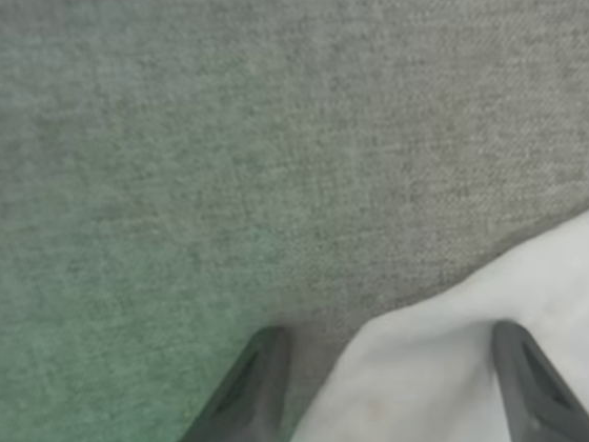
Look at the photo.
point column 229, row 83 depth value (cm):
8
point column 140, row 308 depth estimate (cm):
9
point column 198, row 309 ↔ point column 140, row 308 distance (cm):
1
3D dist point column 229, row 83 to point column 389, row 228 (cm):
3
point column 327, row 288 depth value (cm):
8
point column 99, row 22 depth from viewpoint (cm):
8
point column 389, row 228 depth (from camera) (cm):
8
